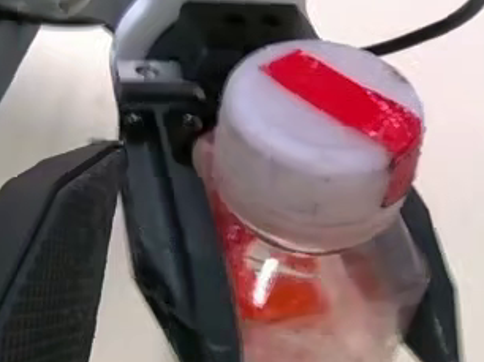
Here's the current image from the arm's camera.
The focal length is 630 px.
1. How wide is the white cap near (310, 179) where the fingers would close on it? Use cm. Round it.
~3 cm
2. What's the depth to the white cap near (310, 179)? Use cm. Round it.
~10 cm
